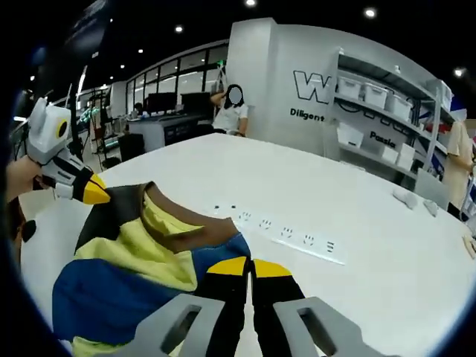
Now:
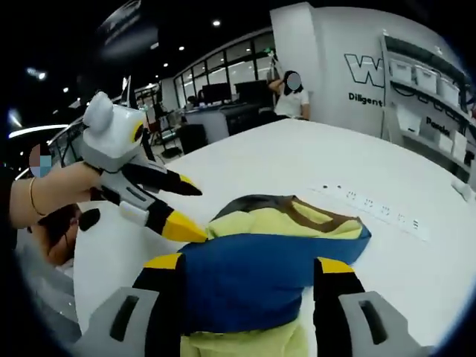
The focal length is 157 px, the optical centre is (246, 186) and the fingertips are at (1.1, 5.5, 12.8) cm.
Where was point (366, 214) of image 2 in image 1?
[259, 237]
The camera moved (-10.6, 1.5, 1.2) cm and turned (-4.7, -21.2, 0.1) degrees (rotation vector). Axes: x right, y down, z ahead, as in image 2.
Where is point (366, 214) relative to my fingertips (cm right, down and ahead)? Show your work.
Same point in image 1: (259, 237)
Lens distortion: too large to triangulate
Depth ≈ 22.1 cm
Right of the camera ≈ 21.6 cm
Down from the camera ≈ 5.0 cm
Offset = (right, down, depth) - fingertips = (21.6, 5.0, 22.1) - (1.1, 5.5, 12.8) = (20.5, -0.5, 9.3) cm
Would closing now pinch that exact spot? no
